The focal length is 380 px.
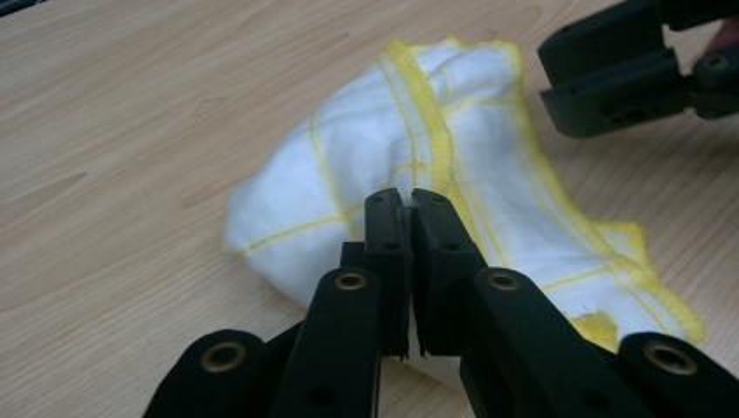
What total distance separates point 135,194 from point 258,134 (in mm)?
69

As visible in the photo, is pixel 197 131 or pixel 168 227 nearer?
pixel 168 227

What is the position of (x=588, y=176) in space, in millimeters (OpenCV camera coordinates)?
(106, -16, 182)

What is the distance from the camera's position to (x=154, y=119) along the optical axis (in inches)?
8.65

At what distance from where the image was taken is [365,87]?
0.159 m

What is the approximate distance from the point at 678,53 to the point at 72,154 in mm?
357

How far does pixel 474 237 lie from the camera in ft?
0.476

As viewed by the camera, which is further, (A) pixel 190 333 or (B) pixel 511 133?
(B) pixel 511 133

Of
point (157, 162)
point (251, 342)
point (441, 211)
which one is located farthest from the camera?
point (157, 162)

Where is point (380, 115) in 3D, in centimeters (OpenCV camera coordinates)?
(0.4, -3.5, 14.1)

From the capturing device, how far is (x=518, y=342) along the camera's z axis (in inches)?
2.20

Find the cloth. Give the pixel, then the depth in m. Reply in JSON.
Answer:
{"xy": [384, 122], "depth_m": 0.138}

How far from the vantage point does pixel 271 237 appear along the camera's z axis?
0.113 metres

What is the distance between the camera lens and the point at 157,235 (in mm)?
178

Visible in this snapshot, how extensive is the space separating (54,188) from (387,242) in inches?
8.07

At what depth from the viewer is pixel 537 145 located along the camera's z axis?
0.180 m

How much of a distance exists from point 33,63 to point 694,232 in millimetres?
394

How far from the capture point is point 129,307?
0.528 feet
